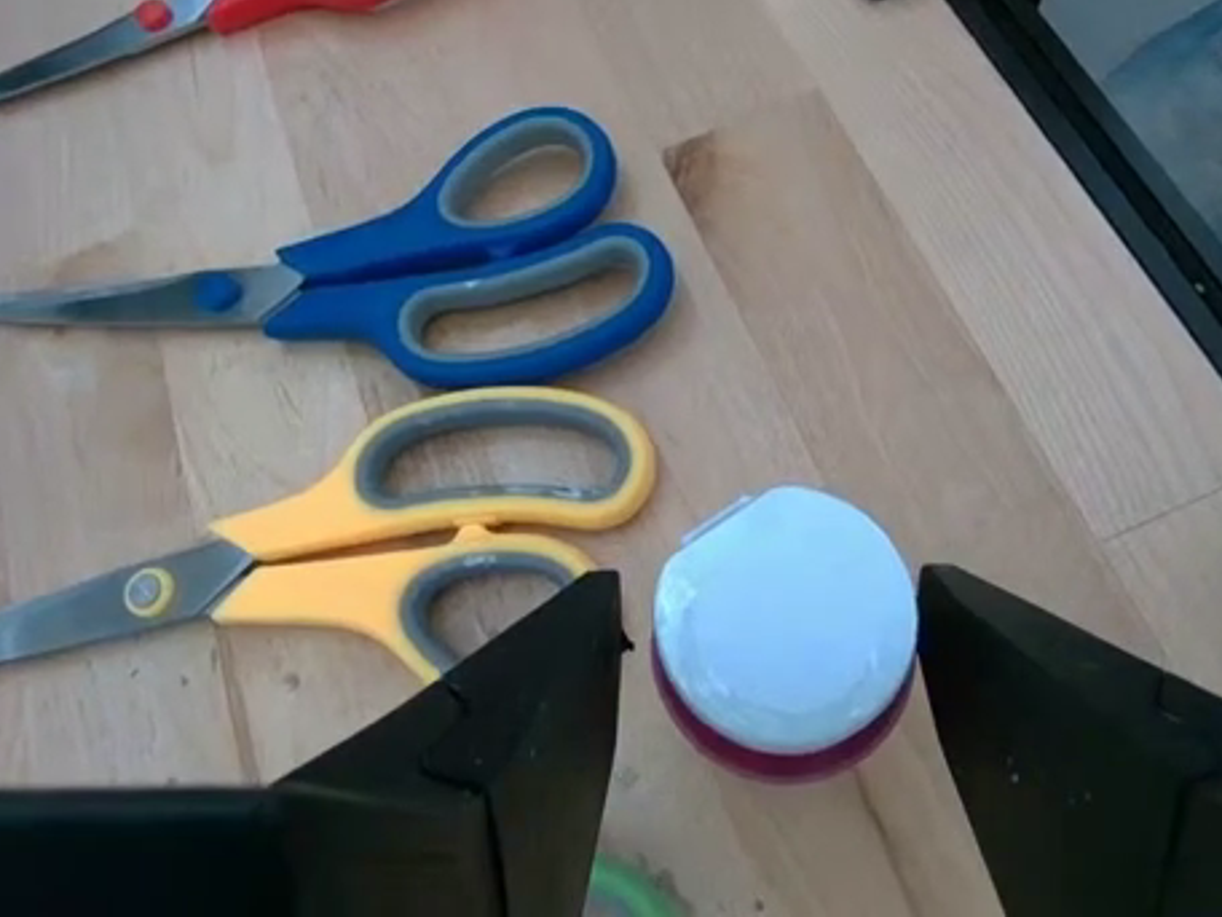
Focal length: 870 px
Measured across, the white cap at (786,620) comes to 1.0 in.
